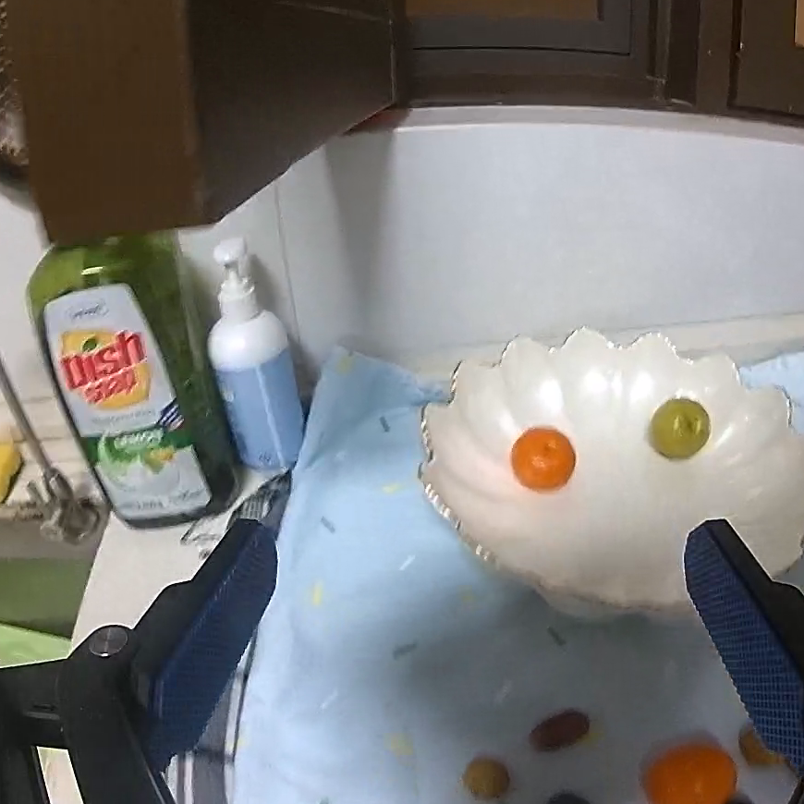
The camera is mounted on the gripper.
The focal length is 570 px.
[request] Of the light blue cloth at pixel (x=359, y=627) and the green fruit at pixel (x=678, y=429), which has the smaller depth? Answer in JSON.
[reply] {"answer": "light blue cloth"}
[request] Give me the width of the green fruit at pixel (x=678, y=429), please. Use mm. Answer in JSON.
[reply] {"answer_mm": 51}
[request] closer one? the blue pump bottle at pixel (x=254, y=371) / the green dish soap bottle at pixel (x=133, y=379)
Answer in JSON.
[reply] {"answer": "green dish soap bottle"}
[request] Compute the depth of the white scalloped bowl at pixel (x=773, y=483) in camera coordinates. Use mm. Answer in JSON.
[reply] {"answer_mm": 366}
